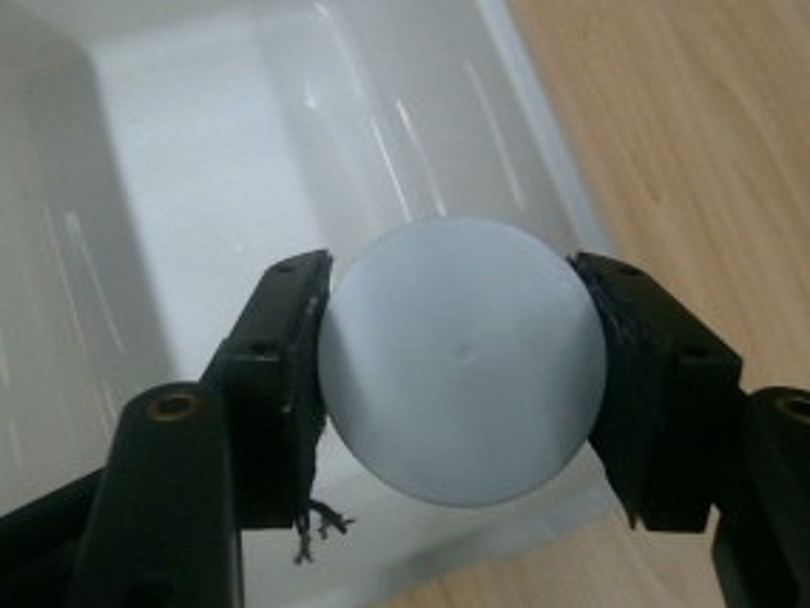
Planning a pinch grasp on the pale round ball: how wide is it?
A. 1 centimeter B. 7 centimeters C. 4 centimeters D. 2 centimeters
C.
What's the camera's distance to the pale round ball?
A. 2 centimeters B. 8 centimeters C. 16 centimeters D. 4 centimeters
B.
